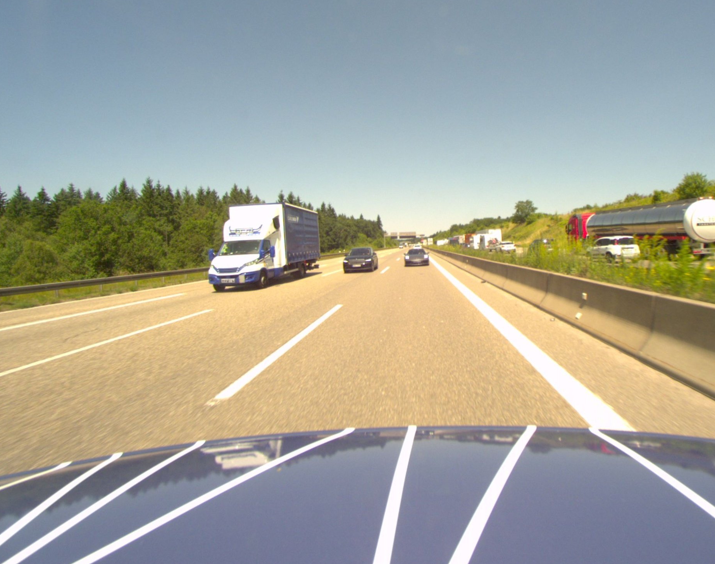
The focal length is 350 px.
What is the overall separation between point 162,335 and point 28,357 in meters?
1.88

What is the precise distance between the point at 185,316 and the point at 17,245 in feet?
243

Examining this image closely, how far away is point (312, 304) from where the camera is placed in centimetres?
1108

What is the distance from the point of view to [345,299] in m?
11.7

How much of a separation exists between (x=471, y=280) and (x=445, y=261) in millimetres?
16350

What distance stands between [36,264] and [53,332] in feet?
215

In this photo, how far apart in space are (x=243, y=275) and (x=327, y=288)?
3.28m

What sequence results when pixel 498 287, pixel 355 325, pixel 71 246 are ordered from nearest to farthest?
pixel 355 325
pixel 498 287
pixel 71 246

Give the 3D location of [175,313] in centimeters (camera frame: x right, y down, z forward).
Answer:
(-505, 84, 1123)

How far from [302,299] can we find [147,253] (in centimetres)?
7011

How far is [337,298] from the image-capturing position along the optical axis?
1210 centimetres

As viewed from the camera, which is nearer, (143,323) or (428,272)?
(143,323)

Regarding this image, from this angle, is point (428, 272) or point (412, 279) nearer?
point (412, 279)

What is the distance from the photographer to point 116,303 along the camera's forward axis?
1520 cm

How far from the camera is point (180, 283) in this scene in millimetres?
23313

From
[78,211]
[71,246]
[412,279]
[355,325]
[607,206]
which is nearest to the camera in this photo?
[355,325]

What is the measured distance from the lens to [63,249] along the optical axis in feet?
235

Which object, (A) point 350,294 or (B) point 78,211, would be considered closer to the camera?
(A) point 350,294

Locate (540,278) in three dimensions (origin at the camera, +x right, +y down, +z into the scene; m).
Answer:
(4.35, -0.07, 7.75)

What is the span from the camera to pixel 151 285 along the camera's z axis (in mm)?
22871

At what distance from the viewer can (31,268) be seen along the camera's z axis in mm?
59726

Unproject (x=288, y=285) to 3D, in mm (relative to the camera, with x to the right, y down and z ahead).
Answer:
(-3069, 126, 17541)

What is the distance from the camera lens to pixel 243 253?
17845mm
